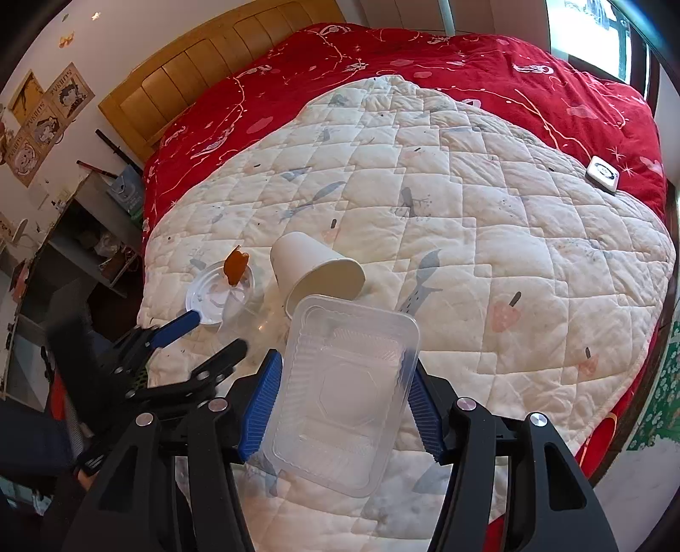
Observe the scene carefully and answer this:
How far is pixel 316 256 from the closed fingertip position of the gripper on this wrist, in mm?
112

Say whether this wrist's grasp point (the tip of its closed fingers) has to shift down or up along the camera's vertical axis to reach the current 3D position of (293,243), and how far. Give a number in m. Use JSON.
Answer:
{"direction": "up", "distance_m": 0.080}

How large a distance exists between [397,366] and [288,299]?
120mm

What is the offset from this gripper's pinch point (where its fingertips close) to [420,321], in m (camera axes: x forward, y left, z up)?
(0.073, -0.064, 0.011)

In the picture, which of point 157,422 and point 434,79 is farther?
point 434,79

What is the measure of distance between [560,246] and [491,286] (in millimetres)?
105

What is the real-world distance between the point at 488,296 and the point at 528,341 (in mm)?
51

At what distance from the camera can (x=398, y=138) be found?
0.374 meters

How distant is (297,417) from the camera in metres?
0.118

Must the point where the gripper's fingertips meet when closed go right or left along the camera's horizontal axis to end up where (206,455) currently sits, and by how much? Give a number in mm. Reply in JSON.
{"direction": "left", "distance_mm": 36}

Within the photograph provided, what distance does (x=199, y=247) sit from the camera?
0.368 meters

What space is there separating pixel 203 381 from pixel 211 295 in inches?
7.07

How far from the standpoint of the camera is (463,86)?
0.446m

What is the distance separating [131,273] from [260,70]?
154.5 centimetres

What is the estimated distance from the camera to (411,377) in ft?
0.343

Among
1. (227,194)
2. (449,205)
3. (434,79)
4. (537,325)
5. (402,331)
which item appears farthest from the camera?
(434,79)

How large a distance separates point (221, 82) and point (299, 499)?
67.73 inches

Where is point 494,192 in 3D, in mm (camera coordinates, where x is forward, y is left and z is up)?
(261, -188, 117)

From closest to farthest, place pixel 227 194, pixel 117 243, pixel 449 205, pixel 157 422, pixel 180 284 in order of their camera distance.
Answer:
1. pixel 157 422
2. pixel 449 205
3. pixel 180 284
4. pixel 227 194
5. pixel 117 243

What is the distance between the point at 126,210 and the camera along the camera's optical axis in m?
1.275

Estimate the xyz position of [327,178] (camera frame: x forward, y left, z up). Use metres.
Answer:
(0.357, 0.018, 0.161)

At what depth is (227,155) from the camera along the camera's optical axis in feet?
1.874

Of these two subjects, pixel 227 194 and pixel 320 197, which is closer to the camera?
pixel 320 197

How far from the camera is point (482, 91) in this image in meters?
0.411

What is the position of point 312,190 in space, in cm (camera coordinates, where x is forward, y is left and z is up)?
(35.4, 3.8, 14.1)

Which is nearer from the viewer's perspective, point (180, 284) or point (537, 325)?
point (537, 325)

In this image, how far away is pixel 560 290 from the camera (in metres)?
0.165
